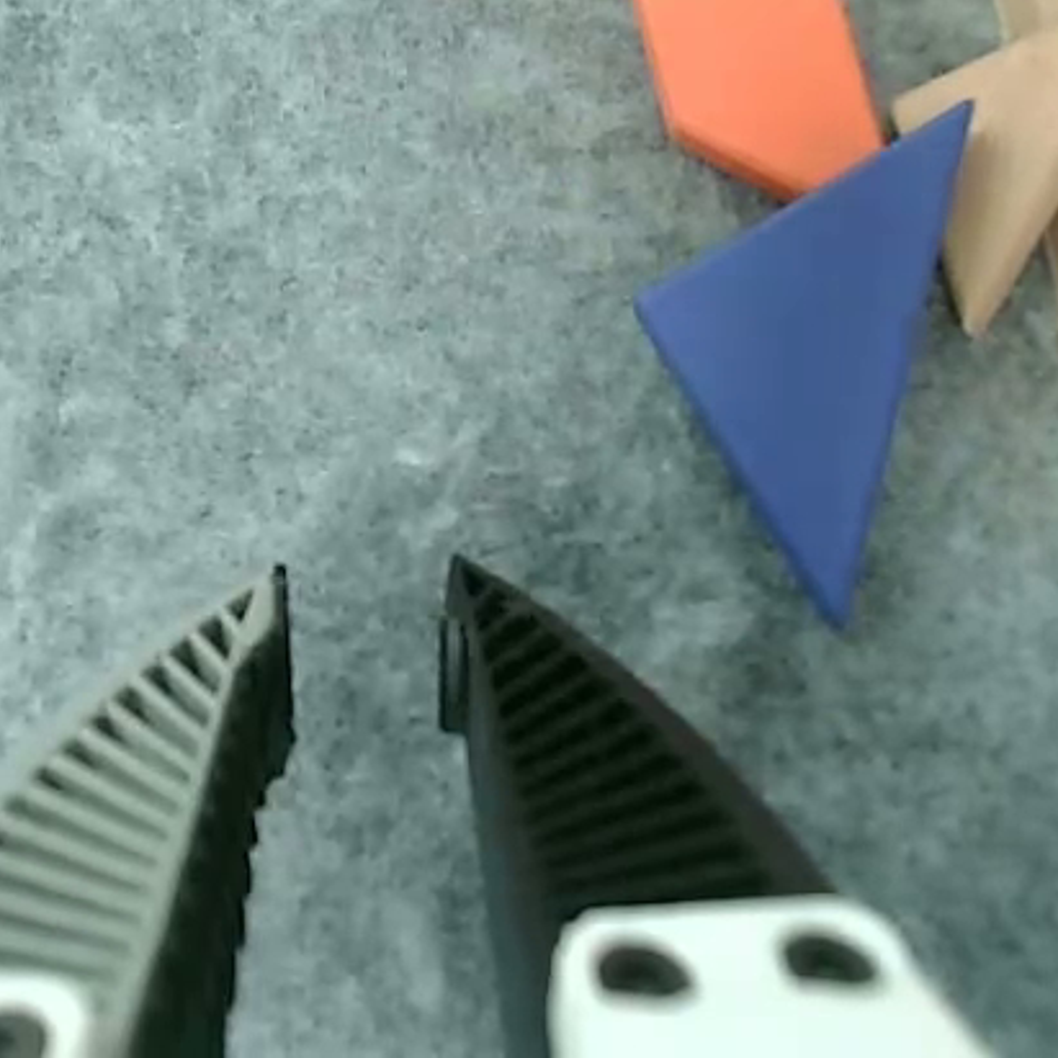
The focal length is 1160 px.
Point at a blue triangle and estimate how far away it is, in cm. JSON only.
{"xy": [783, 335], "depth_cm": 14.4}
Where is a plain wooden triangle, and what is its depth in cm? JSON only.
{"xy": [1048, 91], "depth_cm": 14.4}
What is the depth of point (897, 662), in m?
0.147
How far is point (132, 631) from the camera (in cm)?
15.1
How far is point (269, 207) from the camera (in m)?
0.164
